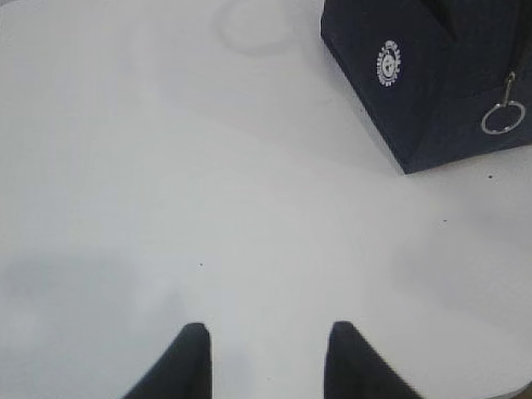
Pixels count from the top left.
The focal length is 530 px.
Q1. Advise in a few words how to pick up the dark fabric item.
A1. Pinch a fold of fabric gently.

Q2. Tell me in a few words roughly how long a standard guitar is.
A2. About one metre.

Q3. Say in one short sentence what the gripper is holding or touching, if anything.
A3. The gripper isn't holding or touching anything.

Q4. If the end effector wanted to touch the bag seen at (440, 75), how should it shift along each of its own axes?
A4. right: 124 millimetres / up: 36 millimetres / forward: 288 millimetres

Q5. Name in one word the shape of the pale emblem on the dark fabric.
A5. Oval

